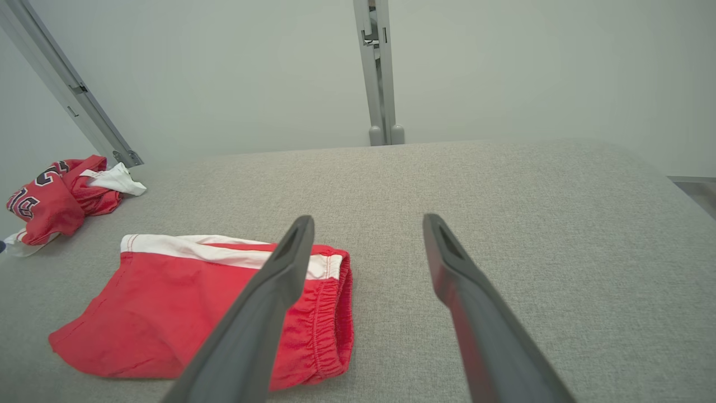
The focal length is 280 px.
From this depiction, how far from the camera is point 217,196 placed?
45.3cm

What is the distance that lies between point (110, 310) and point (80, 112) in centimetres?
97.0

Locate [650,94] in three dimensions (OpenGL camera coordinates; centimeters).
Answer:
(74.4, 26.9, -66.2)

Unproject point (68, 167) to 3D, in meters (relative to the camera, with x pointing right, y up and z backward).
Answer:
(-0.516, 0.059, -0.470)

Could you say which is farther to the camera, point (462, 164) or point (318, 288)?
point (462, 164)

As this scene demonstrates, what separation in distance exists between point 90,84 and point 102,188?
739mm

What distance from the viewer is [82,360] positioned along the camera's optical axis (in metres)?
0.252

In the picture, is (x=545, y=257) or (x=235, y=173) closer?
(x=545, y=257)

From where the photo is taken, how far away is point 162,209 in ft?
1.481

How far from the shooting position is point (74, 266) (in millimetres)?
384

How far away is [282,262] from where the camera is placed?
0.083 m

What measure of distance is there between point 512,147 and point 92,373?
608mm

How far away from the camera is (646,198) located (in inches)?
13.00

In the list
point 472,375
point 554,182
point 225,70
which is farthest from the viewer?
point 225,70

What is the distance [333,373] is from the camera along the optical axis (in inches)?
8.14

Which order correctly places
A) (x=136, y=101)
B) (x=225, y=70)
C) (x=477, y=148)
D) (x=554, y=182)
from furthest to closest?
(x=136, y=101) → (x=225, y=70) → (x=477, y=148) → (x=554, y=182)

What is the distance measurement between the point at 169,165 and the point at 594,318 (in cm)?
73.5

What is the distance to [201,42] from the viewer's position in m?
0.775

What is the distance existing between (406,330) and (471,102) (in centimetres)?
70.6

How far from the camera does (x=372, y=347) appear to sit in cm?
24.6

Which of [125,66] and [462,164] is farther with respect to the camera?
[125,66]

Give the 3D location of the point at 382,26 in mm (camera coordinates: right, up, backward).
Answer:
(62, 440, -689)

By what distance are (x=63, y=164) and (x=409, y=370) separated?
0.652 m
